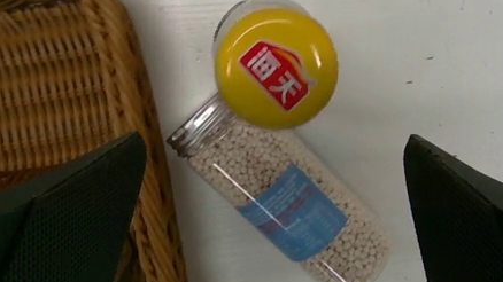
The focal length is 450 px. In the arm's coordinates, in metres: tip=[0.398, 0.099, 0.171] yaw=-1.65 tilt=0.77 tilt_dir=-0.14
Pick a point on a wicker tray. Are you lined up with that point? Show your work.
Wicker tray: pixel (35, 71)
Going straight down, the gripper lands at: (267, 91)
Error right in the image ≈ -0.150 m
Error up in the image ≈ 0.013 m
Image right, in the arm's axes = (cos(yaw), sin(yaw)) = (cos(-1.65), sin(-1.65)) = (-0.079, -0.997)
Image up, in the arm's axes = (-sin(yaw), cos(yaw)) = (0.997, -0.079)
Move = error right × image right + error up × image up = -0.150 × (-0.079, -0.997) + 0.013 × (0.997, -0.079) = (0.025, 0.149) m
Goal = tip + move = (0.398, 0.099) + (0.025, 0.149) = (0.423, 0.248) m
Length of the move = √(0.025² + 0.149²) = 0.151 m
Lined up (within 0.02 m)? 0.151 ≥ 0.02, so no
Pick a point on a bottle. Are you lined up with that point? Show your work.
Bottle: pixel (262, 169)
Going straight down, the gripper lands at: (267, 91)
Error right in the image ≈ -0.003 m
Error up in the image ≈ -0.041 m
Image right, in the arm's axes = (cos(yaw), sin(yaw)) = (cos(-1.65), sin(-1.65)) = (-0.079, -0.997)
Image up, in the arm's axes = (-sin(yaw), cos(yaw)) = (0.997, -0.079)
Move = error right × image right + error up × image up = -0.003 × (-0.079, -0.997) + (-0.041) × (0.997, -0.079) = (-0.041, 0.006) m
Goal = tip + move = (0.398, 0.099) + (-0.041, 0.006) = (0.357, 0.105) m
Length of the move = √((-0.041)² + 0.006²) = 0.041 m
Lined up (within 0.02 m)? 0.041 ≥ 0.02, so no
